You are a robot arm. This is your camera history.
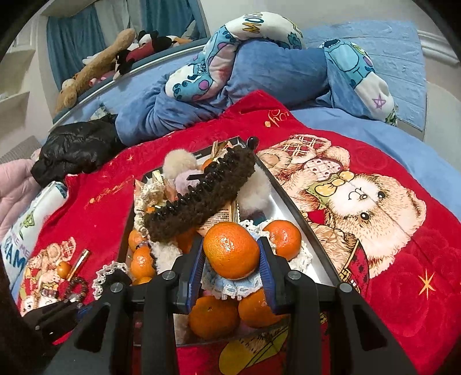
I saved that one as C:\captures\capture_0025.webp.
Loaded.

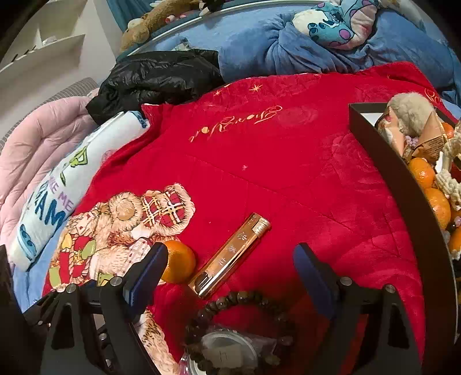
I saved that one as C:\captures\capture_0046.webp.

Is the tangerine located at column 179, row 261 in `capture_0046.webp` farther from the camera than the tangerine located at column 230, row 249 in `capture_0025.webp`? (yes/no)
yes

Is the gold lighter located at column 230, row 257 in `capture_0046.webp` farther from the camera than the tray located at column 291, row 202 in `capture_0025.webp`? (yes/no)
no

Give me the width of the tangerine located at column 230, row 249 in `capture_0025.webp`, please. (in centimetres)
approx. 3.0 cm

